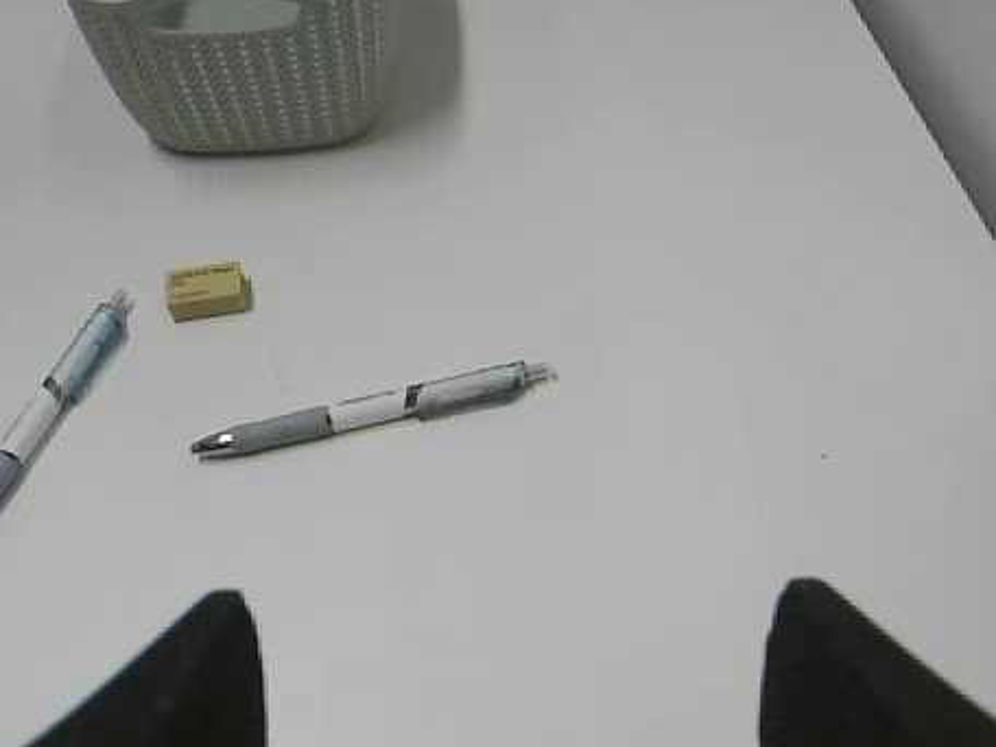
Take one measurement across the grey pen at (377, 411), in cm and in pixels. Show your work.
True size ≈ 14.7 cm
Edge pixels: (194, 453), (554, 372)
Apparent size = √((554 - 194)² + (453 - 372)²) = 369 px
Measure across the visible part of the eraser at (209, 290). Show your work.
True size ≈ 3.5 cm
Edge pixels: (166, 298), (248, 284)
Apparent size = √((248 - 166)² + (298 - 284)²) = 83 px
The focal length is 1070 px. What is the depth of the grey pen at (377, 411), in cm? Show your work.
Depth = focal length · true size / apparent size = 1070 · 14.7 / 369 = 42.6 cm
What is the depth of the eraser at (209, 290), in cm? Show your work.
Depth = focal length · true size / apparent size = 1070 · 3.5 / 83 = 45.1 cm
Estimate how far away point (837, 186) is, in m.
0.512
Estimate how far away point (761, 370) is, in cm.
44.2
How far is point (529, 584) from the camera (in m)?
0.383
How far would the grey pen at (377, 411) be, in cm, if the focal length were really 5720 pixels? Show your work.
Depth = focal length · true size / apparent size = 5720 · 14.7 / 369 = 227.9 cm
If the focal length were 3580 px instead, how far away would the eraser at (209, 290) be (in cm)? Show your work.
Depth = focal length · true size / apparent size = 3580 · 3.5 / 83 = 151.0 cm
